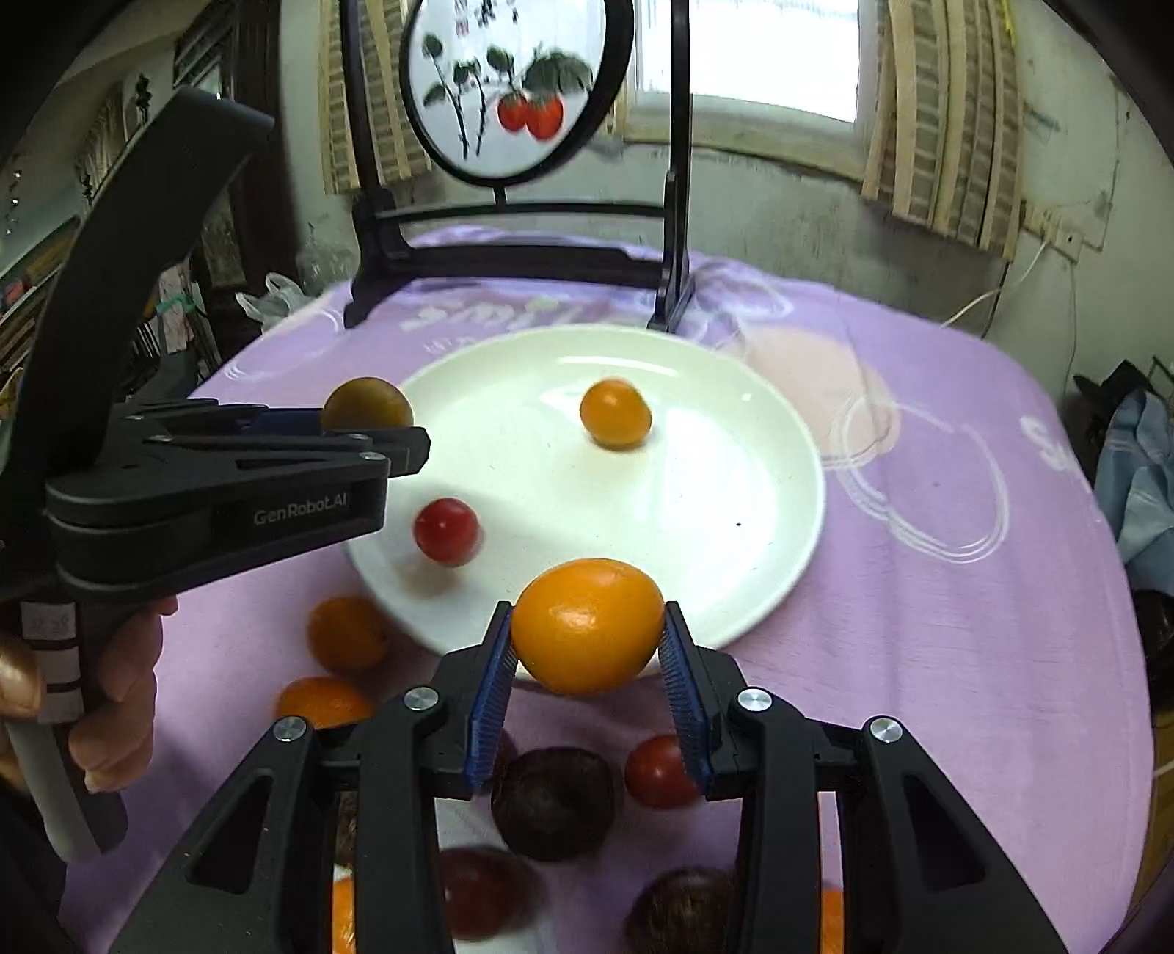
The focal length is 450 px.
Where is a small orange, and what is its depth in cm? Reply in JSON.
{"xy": [323, 700], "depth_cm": 13.8}
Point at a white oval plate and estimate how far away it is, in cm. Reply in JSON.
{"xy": [715, 508], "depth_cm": 23.3}
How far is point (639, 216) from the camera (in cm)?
33.1
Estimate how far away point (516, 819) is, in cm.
12.6
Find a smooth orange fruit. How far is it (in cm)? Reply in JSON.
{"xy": [585, 627], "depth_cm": 9.7}
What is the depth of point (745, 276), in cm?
43.7
